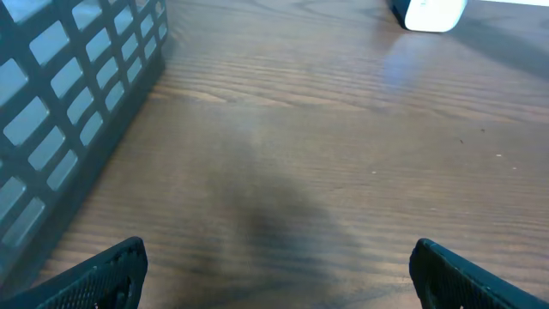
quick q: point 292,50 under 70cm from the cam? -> Yep.
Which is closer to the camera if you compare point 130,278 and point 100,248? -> Point 130,278, by the look of it.
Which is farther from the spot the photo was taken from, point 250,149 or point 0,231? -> Point 250,149.
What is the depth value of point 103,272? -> 7.7cm from the camera.
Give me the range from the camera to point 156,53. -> Roughly 28.5cm from the viewpoint.
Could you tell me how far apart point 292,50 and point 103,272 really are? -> ~34.8cm
